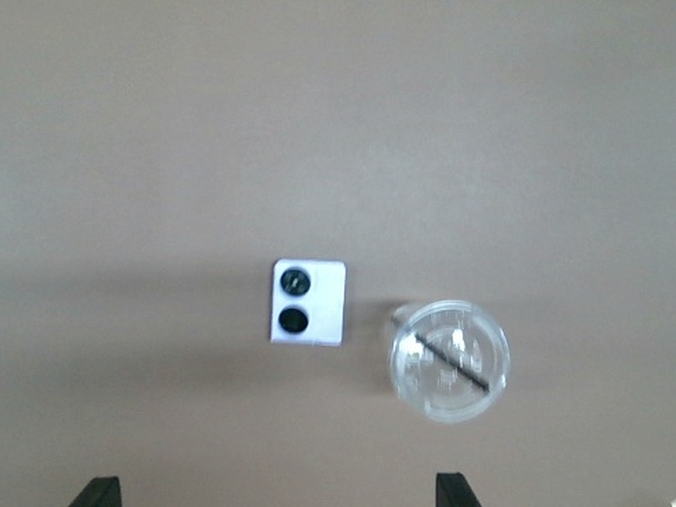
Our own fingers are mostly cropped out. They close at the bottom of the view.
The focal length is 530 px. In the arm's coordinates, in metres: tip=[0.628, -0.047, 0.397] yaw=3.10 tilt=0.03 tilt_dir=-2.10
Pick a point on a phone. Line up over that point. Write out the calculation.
Phone: at (307, 305)
Spot straight below the gripper: (295, 311)
Gap right in the picture ≈ 0.012 m
Gap up in the picture ≈ 0.005 m
Picture right, in the arm's axes = (cos(yaw), sin(yaw)) = (cos(3.10), sin(3.10)) = (-0.999, 0.042)
Picture up, in the arm's axes = (-sin(yaw), cos(yaw)) = (-0.042, -0.999)
Move = gap right × picture right + gap up × picture up = 0.012 × (-0.999, 0.042) + 0.005 × (-0.042, -0.999) = (-0.012, -0.004) m
Target = tip + move = (0.628, -0.047) + (-0.012, -0.004) = (0.616, -0.051) m
Length of the move = √((-0.012)² + (-0.004)²) = 0.013 m
Lined up already (within 0.02 m)? 0.013 < 0.02, so yes
